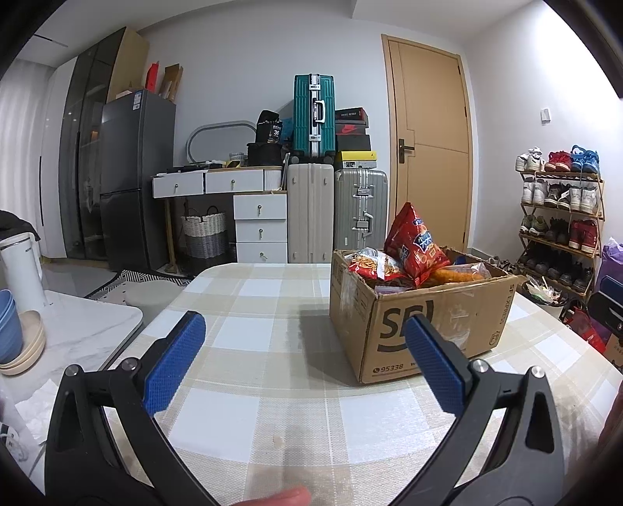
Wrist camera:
How much farther off is point column 300, row 290 than point column 180, row 392, in m? -> 0.253
How much farther off is point column 457, row 117 than point column 428, row 434, in m? -> 2.042
How much farther off is point column 145, row 184 than point column 353, row 311, in m? -> 1.521
Say how far point column 428, row 434 is from point column 145, row 184. Measure in m. -> 2.328
